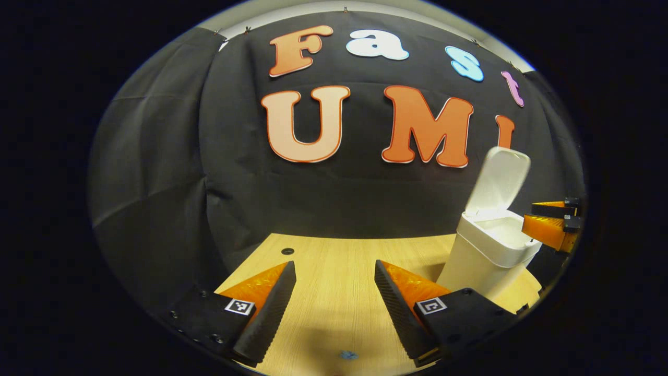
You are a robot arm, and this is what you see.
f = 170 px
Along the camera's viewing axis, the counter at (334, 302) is 11.9 inches out.
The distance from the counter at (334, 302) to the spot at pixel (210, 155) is 27.0 inches.
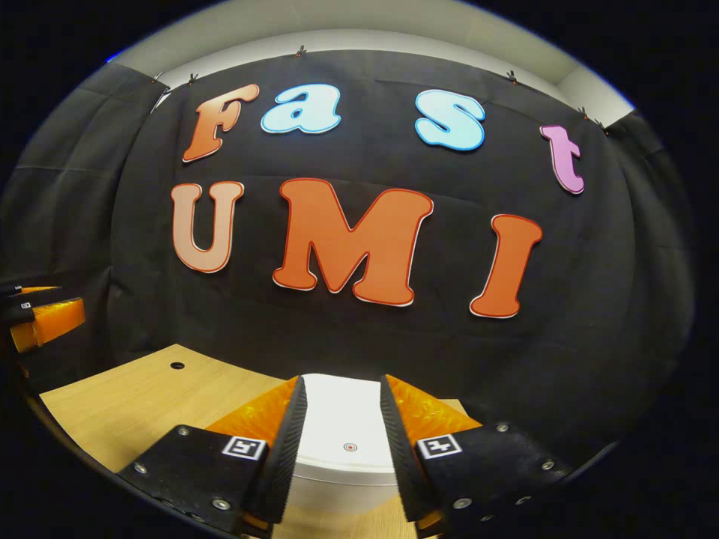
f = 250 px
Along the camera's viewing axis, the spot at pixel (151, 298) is 24.1 inches out.
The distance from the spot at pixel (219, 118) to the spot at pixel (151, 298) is 29.1 inches.
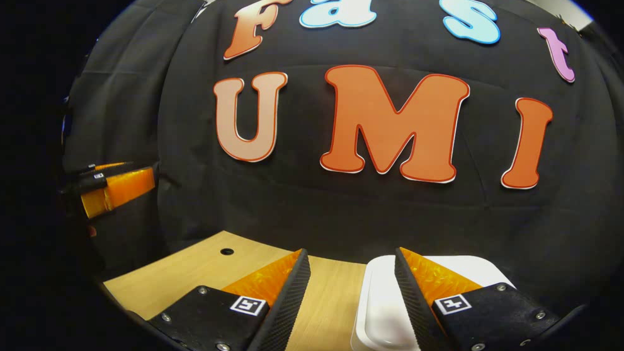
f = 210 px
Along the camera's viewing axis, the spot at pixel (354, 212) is 22.1 inches out.
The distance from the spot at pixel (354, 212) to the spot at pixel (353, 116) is 11.9 inches.
